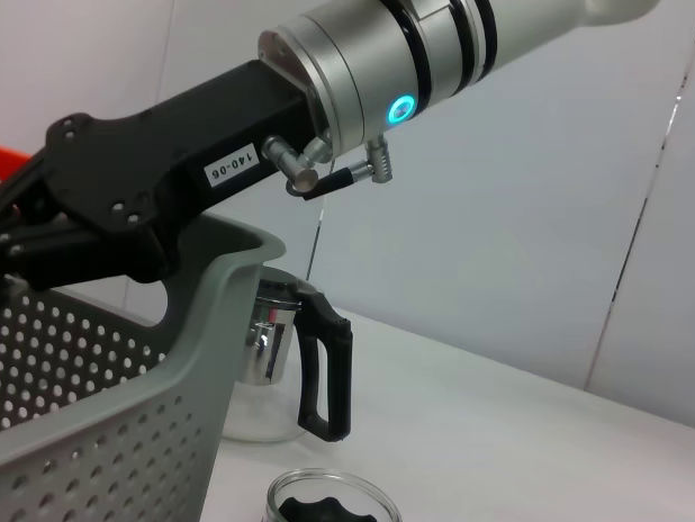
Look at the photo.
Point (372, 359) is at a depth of 0.762 m.
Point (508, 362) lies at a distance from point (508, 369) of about 0.024 m.
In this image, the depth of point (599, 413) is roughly 0.762 m.
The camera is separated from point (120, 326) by 0.340 m.
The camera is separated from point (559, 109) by 0.801 m.
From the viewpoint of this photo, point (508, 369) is 0.845 m away.
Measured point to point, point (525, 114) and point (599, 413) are 0.352 m apart.
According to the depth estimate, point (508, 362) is 0.868 m from the camera.
